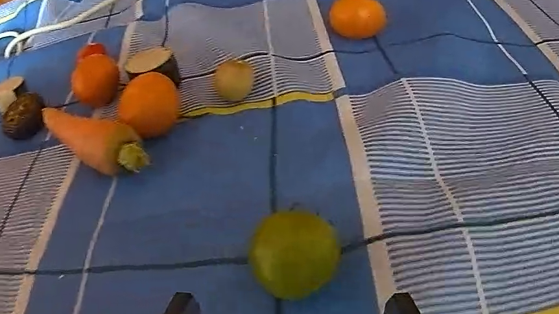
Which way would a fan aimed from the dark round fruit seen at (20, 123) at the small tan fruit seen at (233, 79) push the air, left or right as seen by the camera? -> Right
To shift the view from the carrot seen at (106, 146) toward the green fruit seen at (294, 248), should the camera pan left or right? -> Right
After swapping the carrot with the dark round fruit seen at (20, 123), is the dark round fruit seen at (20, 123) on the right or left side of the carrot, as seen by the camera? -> Right
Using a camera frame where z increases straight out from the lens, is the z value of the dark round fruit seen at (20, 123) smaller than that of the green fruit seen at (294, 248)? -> No
